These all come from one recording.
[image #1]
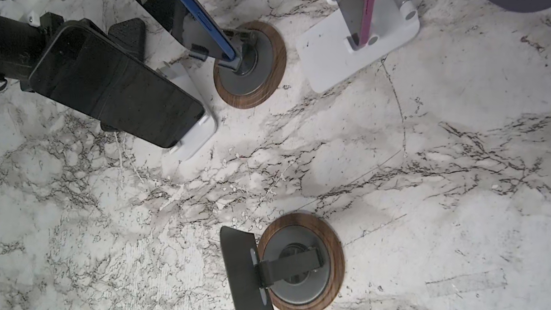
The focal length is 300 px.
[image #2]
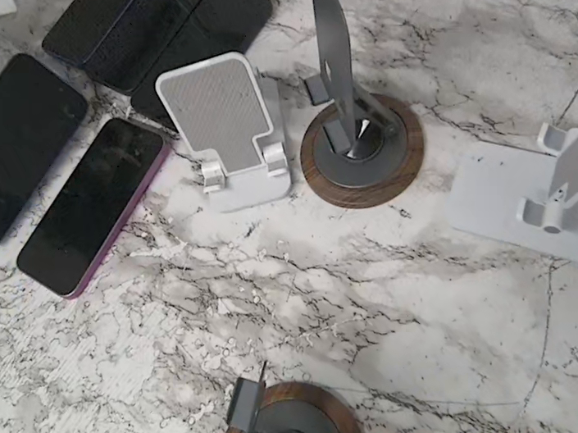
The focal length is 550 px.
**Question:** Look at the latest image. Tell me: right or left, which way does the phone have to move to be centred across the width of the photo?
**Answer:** right

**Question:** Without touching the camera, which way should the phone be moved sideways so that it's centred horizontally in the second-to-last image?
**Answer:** right

